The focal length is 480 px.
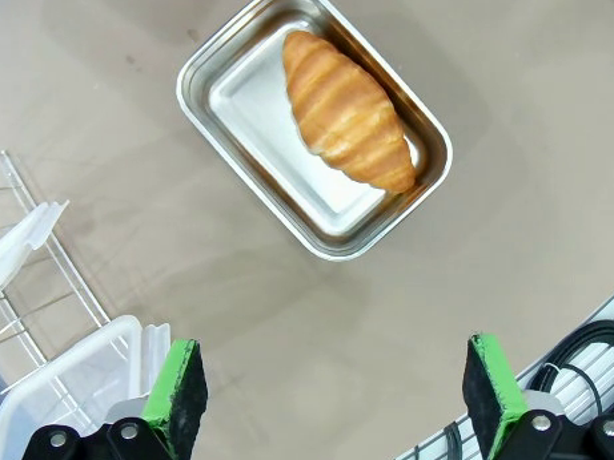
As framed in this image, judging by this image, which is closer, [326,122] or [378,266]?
[326,122]

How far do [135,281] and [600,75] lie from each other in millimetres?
450

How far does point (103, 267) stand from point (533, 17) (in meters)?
0.434

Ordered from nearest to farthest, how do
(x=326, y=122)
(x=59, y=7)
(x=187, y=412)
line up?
(x=187, y=412), (x=326, y=122), (x=59, y=7)

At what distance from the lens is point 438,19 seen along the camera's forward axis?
14.22 inches

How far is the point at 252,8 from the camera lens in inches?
12.42

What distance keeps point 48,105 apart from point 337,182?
268 mm

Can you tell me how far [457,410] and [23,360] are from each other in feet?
1.385

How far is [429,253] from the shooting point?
15.24 inches

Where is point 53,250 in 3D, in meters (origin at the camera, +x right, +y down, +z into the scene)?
(-0.230, 0.020, 0.399)

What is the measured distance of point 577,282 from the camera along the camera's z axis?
38.6 centimetres

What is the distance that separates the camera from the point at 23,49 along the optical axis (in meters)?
0.376

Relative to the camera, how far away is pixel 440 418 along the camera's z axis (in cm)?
40.8

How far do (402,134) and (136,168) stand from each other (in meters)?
0.218

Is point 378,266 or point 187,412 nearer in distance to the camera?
point 187,412

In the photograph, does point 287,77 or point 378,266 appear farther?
point 378,266

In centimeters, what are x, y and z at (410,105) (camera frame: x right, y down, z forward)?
(7.3, -8.7, 32.6)

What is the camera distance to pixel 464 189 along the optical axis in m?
0.379

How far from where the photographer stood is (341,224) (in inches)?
15.10

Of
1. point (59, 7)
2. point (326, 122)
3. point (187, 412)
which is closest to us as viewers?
point (187, 412)

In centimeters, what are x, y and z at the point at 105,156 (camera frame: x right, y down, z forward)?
(-17.3, -6.2, 38.7)

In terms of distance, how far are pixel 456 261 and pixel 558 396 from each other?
0.320 meters

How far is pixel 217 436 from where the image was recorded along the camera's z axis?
1.368 feet
